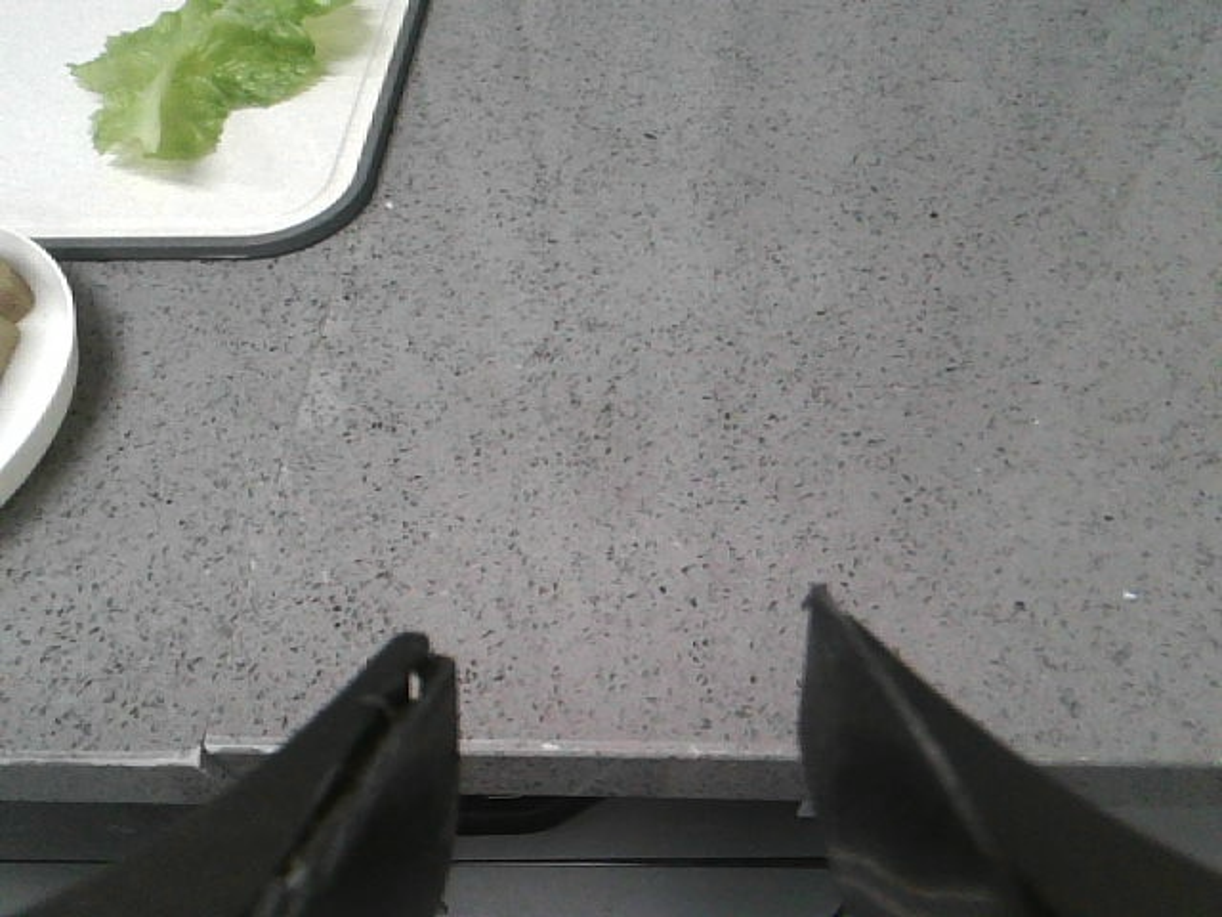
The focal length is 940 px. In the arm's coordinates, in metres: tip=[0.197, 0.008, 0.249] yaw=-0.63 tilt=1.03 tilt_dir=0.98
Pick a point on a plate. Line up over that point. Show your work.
Plate: pixel (41, 377)
Where the gripper would land: below the picture
Error right in the picture ≈ -0.210 m
Error up in the picture ≈ 0.175 m
Picture right, in the arm's axes = (cos(yaw), sin(yaw)) = (cos(-0.63), sin(-0.63)) = (0.808, -0.589)
Picture up, in the arm's axes = (-sin(yaw), cos(yaw)) = (0.589, 0.808)
Move = error right * picture right + error up * picture up = -0.210 * (0.808, -0.589) + 0.175 * (0.589, 0.808) = (-0.067, 0.265) m
Goal = tip + move = (0.197, 0.008) + (-0.067, 0.265) = (0.130, 0.273) m
Distance to move = sqrt((-0.067)^2 + 0.265^2) = 0.273 m
Lined up already (within 0.02 m)? 0.273 >= 0.02, so no
